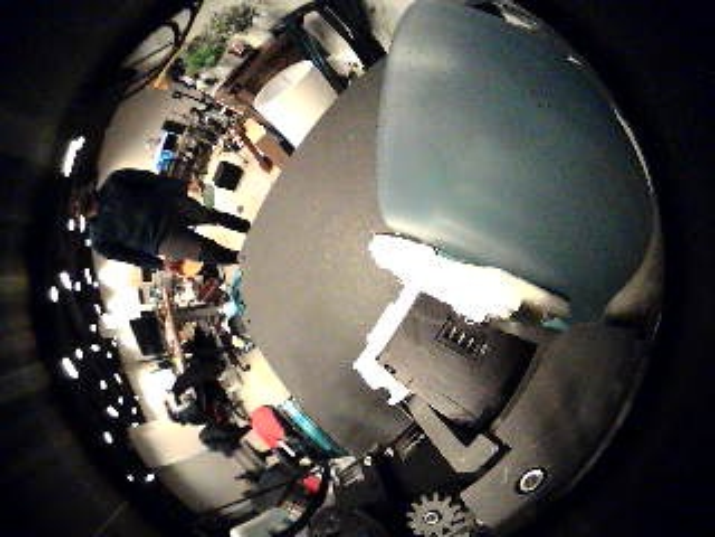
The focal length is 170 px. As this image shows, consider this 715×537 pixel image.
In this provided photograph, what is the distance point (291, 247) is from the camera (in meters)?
0.27

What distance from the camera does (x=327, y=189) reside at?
0.24 metres

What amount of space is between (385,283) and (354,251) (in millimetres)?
56

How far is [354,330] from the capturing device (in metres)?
0.21

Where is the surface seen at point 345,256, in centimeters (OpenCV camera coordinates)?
(-1.4, -1.1, 22.3)

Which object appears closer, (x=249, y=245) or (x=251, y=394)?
(x=249, y=245)

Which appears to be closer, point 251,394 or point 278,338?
point 278,338

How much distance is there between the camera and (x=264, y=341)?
11.74 inches

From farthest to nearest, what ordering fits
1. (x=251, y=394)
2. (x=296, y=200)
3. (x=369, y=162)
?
(x=251, y=394) > (x=296, y=200) > (x=369, y=162)

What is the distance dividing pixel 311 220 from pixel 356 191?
0.269 ft

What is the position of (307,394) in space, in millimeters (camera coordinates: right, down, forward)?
(-83, 225, 246)

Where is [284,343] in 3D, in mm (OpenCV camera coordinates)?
(-123, 137, 271)

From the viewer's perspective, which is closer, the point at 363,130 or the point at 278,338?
the point at 363,130

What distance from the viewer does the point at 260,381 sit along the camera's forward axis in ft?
5.55

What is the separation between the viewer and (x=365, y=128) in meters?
0.22

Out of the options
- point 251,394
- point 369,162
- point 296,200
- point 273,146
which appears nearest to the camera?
point 369,162

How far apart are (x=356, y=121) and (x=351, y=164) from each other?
87mm

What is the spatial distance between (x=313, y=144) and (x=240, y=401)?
358.9cm

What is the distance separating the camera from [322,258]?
0.786 feet

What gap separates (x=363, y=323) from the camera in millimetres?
206

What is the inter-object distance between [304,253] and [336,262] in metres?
0.06

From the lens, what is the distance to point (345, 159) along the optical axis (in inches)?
9.10

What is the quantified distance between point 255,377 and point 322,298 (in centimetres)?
237.5
